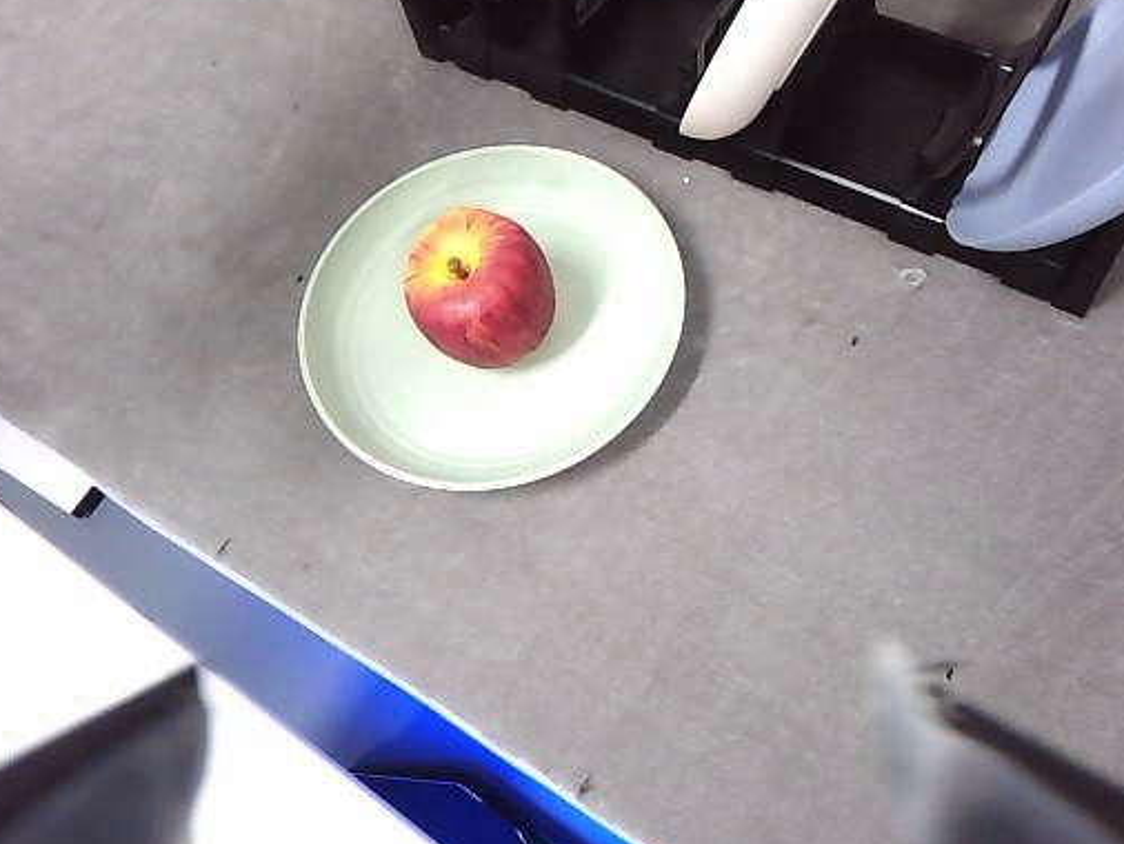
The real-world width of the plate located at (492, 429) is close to 19.9 cm.
